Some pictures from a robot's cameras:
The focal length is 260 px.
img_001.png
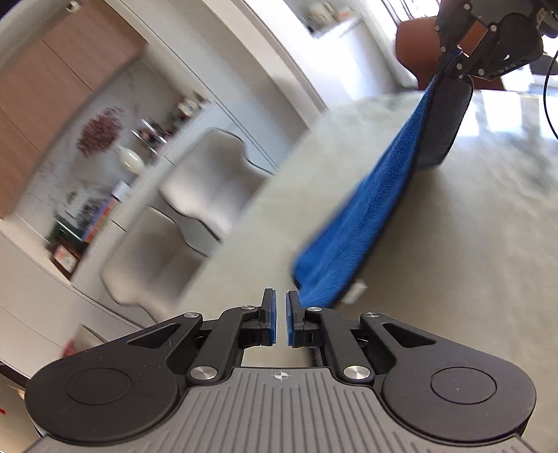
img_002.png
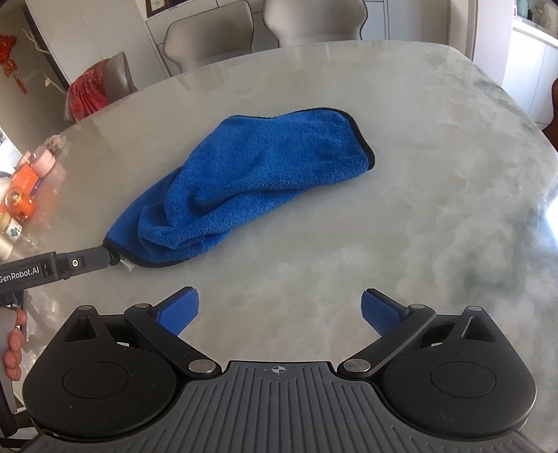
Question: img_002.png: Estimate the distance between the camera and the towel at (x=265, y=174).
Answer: Around 280 mm.

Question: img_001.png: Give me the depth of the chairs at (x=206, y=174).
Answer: 1153 mm or so.

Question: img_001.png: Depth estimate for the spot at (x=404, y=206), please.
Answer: 396 mm or so.

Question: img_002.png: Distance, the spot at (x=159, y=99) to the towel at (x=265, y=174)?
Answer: I'd say 498 mm.

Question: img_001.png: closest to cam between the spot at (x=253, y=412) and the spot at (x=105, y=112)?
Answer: The spot at (x=253, y=412), by the look of it.

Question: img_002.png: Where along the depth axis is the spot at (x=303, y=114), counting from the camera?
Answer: Looks like 350 mm.

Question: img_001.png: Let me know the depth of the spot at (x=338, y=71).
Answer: I'd estimate 1570 mm.

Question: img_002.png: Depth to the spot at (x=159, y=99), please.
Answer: It's 564 mm away.

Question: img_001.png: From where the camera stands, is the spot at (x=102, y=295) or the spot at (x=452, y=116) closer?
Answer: That would be the spot at (x=452, y=116).

